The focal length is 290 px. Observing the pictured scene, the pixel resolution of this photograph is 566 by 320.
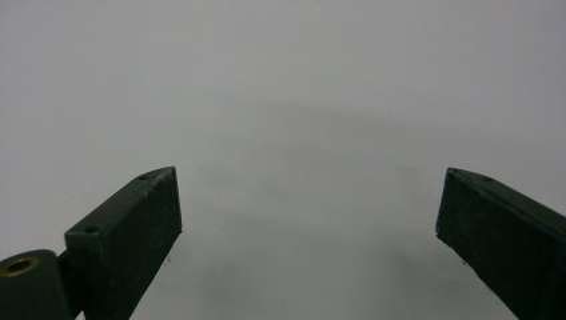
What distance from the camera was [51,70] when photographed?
6.95 inches

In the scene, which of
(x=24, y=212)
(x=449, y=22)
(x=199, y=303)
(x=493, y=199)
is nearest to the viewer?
(x=493, y=199)

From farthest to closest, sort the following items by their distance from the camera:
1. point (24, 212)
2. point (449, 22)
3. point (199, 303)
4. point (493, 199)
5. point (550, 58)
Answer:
point (449, 22), point (550, 58), point (24, 212), point (199, 303), point (493, 199)

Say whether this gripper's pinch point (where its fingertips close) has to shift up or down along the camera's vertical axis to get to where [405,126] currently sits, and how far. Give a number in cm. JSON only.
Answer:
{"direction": "up", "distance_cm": 2.3}

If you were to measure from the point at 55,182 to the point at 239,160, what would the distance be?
0.274 feet

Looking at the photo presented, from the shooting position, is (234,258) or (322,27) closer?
(234,258)

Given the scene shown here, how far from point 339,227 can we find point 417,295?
0.035 metres

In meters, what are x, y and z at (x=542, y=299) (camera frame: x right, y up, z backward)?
(0.055, -0.029, -0.061)

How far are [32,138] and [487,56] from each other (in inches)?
10.09

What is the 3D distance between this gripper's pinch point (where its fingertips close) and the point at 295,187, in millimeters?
15

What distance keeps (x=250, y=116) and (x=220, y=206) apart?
2.02 inches

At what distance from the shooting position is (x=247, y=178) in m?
0.129

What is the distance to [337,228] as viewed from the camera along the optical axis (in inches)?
4.51

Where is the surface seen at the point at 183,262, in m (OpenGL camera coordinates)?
(-0.037, -0.038, -0.109)

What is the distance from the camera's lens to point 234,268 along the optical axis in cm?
10.7

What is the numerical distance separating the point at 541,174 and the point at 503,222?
0.084 metres

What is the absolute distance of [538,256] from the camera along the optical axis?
0.200 feet

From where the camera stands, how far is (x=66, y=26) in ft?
0.669

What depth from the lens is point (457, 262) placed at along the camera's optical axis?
106 millimetres

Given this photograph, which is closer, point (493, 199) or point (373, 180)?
point (493, 199)

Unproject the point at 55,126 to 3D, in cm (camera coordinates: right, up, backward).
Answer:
(-11.8, 1.8, -15.0)

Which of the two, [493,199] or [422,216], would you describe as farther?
[422,216]

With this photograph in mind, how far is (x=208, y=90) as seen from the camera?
0.162 meters

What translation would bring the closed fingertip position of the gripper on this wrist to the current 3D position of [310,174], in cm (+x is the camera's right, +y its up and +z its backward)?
(0.4, 0.0, -1.7)

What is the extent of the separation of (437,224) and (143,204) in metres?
0.096

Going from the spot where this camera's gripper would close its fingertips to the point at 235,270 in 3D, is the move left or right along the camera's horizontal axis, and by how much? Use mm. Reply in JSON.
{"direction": "left", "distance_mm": 26}

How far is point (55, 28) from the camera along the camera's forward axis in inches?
7.98
